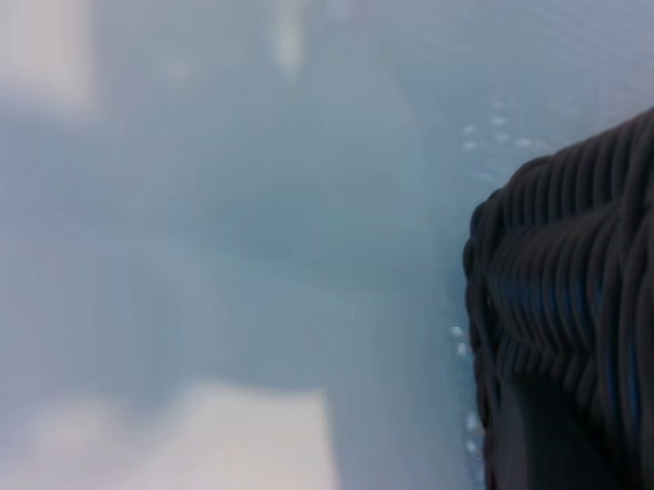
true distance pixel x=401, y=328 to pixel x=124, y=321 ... 9.1 cm
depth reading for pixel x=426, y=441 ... 18.7 cm
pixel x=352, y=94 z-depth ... 18.4 cm
